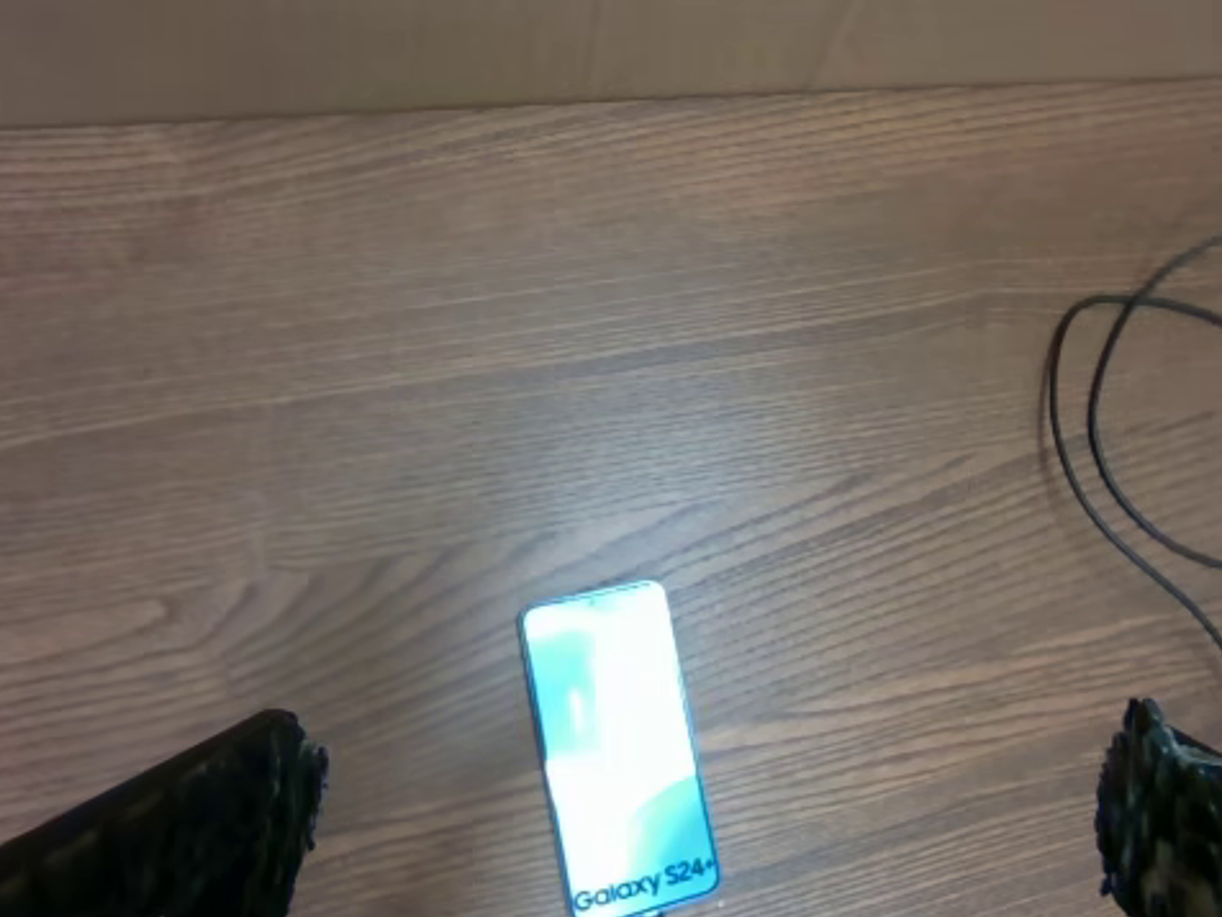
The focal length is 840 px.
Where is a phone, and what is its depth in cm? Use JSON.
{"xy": [619, 751], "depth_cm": 42.1}
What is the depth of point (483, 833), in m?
0.405
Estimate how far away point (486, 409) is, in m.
0.454
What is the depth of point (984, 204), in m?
0.567
